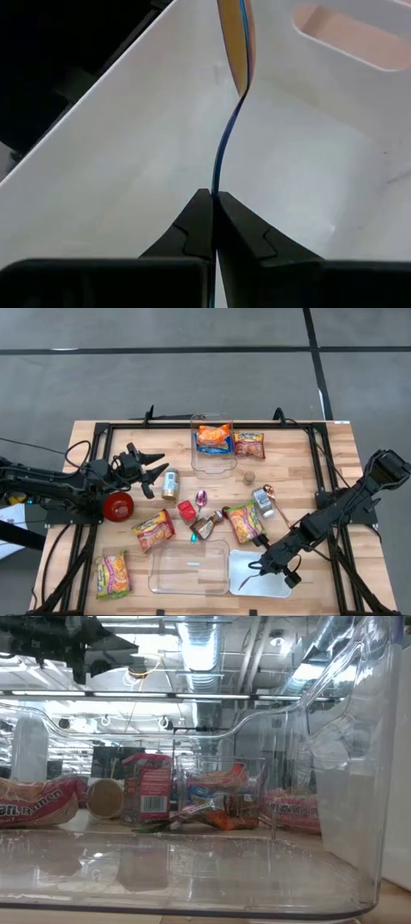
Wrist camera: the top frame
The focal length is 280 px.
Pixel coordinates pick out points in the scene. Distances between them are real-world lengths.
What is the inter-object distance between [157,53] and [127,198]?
8.9 cm

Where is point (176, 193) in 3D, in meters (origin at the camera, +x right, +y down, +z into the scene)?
(-0.018, 0.024, 0.170)

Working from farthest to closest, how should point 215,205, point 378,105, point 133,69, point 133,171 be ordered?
point 133,171
point 378,105
point 133,69
point 215,205

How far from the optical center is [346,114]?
16.8 cm

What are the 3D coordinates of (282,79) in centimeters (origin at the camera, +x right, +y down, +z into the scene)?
(4.6, -4.6, 17.3)

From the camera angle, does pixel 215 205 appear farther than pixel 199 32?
No

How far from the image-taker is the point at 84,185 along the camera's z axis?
13.3cm

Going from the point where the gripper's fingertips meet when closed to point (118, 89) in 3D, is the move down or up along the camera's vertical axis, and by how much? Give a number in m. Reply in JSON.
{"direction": "up", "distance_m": 0.048}

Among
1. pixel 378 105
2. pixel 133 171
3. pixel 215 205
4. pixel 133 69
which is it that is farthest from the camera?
pixel 133 171

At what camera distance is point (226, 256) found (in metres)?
0.084

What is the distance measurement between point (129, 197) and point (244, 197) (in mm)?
70

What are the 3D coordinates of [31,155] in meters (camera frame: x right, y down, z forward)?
(-0.064, 0.000, 0.098)

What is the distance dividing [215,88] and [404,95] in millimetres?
102

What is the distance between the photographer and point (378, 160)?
167 millimetres

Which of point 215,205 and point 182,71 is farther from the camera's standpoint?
point 182,71

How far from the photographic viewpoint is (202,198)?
9.6 cm

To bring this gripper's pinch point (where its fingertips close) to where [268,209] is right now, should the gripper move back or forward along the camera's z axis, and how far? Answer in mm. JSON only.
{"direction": "forward", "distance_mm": 53}

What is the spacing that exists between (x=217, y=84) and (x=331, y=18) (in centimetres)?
10.3

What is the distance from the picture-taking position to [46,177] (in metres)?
0.110

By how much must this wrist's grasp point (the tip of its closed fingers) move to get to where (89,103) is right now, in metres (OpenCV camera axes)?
(-0.051, -0.040, 0.001)

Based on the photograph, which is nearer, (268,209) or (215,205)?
(215,205)

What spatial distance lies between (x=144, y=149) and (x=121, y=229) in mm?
50

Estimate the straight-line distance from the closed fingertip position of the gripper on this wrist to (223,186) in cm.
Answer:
6.0

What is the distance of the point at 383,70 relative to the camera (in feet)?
0.434

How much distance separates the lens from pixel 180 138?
0.182 metres

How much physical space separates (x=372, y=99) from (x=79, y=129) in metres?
0.144

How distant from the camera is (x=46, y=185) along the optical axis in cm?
11.2
